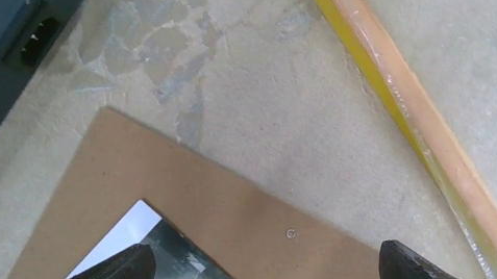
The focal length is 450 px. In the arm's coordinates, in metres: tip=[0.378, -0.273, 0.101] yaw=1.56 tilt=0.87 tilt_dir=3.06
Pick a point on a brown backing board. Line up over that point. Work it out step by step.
Brown backing board: pixel (309, 275)
Going straight down, the gripper lands at: (260, 230)
Offset right in the image ~ 0.025 m
Offset up in the image ~ -0.024 m
Image right, in the arm's axes = (cos(yaw), sin(yaw)) = (cos(1.56), sin(1.56)) = (0.011, 1.000)
Image up, in the arm's axes = (-sin(yaw), cos(yaw)) = (-1.000, 0.011)
Move = offset right * image right + offset up * image up = 0.025 * (0.011, 1.000) + (-0.024) * (-1.000, 0.011) = (0.024, 0.025) m
Goal = tip + move = (0.378, -0.273) + (0.024, 0.025) = (0.402, -0.248) m
Distance to move = sqrt(0.024**2 + 0.025**2) = 0.035 m
Already lined up (within 0.02 m)? 0.035 >= 0.02, so no
